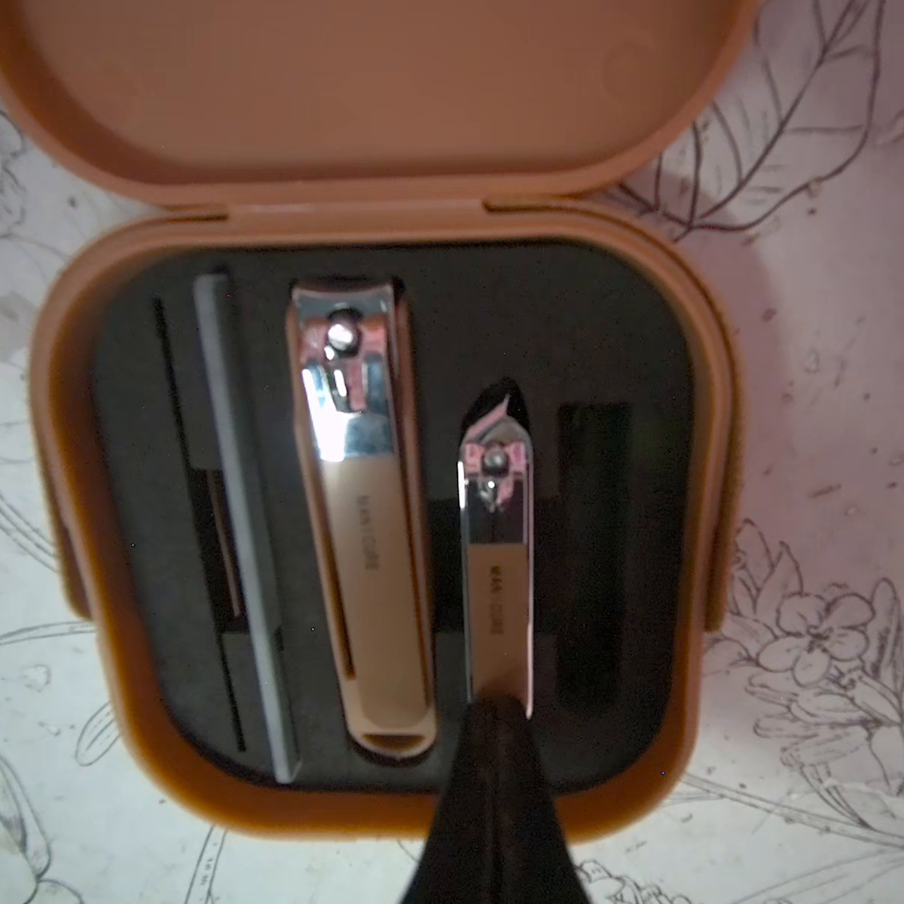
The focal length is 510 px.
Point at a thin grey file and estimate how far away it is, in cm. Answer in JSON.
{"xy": [242, 509], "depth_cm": 8.5}
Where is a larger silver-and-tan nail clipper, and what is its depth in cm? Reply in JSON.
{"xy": [360, 509], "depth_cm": 8.3}
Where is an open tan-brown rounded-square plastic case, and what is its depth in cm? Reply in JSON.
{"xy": [392, 791], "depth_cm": 10.2}
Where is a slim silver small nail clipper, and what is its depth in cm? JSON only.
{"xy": [498, 563], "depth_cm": 8.6}
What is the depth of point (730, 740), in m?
0.11
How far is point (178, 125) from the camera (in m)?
0.08
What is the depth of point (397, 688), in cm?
9.2
